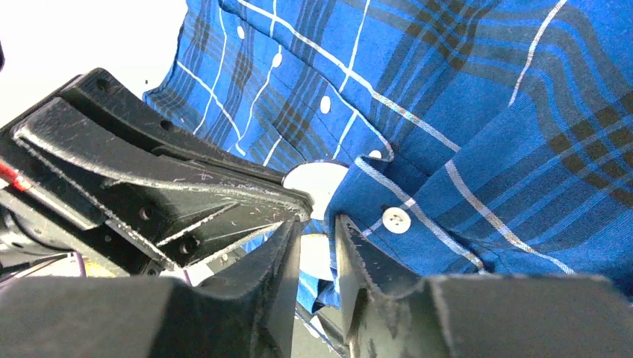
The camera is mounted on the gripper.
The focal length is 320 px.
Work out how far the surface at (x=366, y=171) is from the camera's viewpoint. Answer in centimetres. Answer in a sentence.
The surface at (x=366, y=171) appears at a camera distance of 14.5 centimeters.
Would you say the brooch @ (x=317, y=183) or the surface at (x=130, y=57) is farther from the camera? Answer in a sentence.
Between the surface at (x=130, y=57) and the brooch @ (x=317, y=183), the one that lies farther from the camera is the surface at (x=130, y=57).
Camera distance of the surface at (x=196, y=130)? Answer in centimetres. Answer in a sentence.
Seen from the camera, the surface at (x=196, y=130) lies at a depth of 43.1 centimeters.
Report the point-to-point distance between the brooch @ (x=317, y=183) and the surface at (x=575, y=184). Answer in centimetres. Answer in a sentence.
The actual distance between the brooch @ (x=317, y=183) and the surface at (x=575, y=184) is close to 10.6 centimeters.
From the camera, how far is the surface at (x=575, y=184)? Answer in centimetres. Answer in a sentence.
The picture puts the surface at (x=575, y=184) at a depth of 12.4 centimeters.
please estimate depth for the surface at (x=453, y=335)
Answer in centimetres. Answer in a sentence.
The distance between the lens and the surface at (x=453, y=335) is 3.3 centimeters.
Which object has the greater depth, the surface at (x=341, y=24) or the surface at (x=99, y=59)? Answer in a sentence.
Of the surface at (x=341, y=24) and the surface at (x=99, y=59), the more remote from the camera is the surface at (x=99, y=59).
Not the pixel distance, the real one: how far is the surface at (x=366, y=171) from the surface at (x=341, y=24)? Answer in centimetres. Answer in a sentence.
The vector from the surface at (x=366, y=171) to the surface at (x=341, y=24) has a length of 13.8 centimeters.
